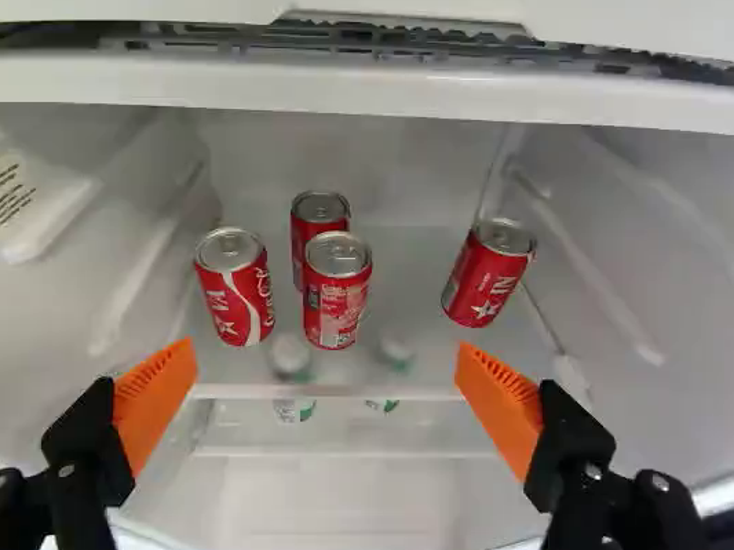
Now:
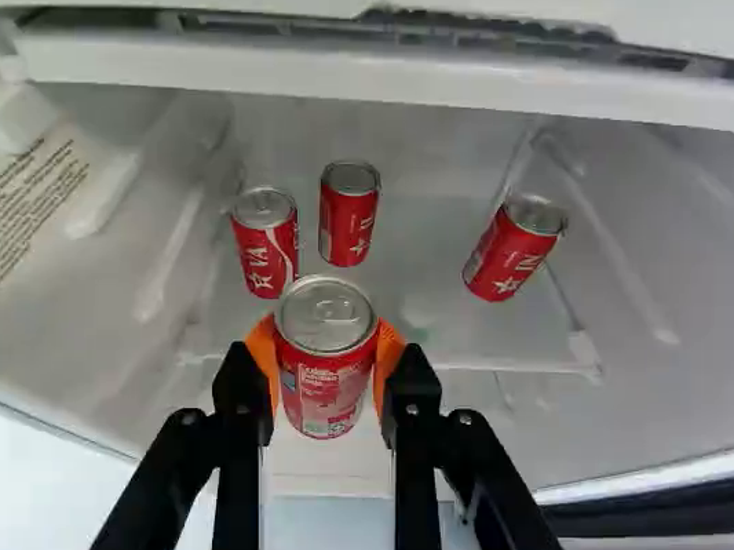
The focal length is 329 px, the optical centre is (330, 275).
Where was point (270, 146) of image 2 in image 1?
[247, 183]
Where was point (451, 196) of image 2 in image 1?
[427, 227]
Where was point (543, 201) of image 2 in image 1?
[511, 224]
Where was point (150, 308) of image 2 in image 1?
[105, 341]
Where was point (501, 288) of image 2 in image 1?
[480, 313]
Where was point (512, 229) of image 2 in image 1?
[483, 251]
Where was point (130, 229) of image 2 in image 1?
[83, 257]
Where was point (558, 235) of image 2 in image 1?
[528, 255]
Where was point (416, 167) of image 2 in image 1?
[391, 199]
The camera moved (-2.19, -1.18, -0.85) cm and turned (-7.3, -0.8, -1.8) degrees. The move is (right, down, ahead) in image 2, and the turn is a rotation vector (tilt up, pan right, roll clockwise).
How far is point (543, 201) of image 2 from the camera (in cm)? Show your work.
In image 1: (511, 224)
Lens distortion: small
With the camera's turn undone = (511, 224) rotated by (7.3, 0.8, 1.8) degrees = (524, 185)
Parallax in x = 524 − 543 = -19 px
Pixels from centre = 524 − 330 = 194 px
Depth = (focal length × move right − pixels from centre × move ahead) / parallax = (329 × (-2.19) − 194 × (-0.85)) / (-19) = (-720.51 − (-164.9)) / (-19) = -555.61 / (-19) = 29.2 cm
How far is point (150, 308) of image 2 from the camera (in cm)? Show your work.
In image 1: (105, 341)
Lens distortion: small
With the camera's turn undone = (105, 341) rotated by (7.3, 0.8, 1.8) degrees = (114, 291)
Parallax in x = 114 − 150 = -36 px
Pixels from centre = 114 − 330 = -216 px
Depth = (focal length × move right − pixels from centre × move ahead) / parallax = (329 × (-2.19) − (-216) × (-0.85)) / (-36) = (-720.51 − 183.6) / (-36) = -904.11 / (-36) = 25.1 cm
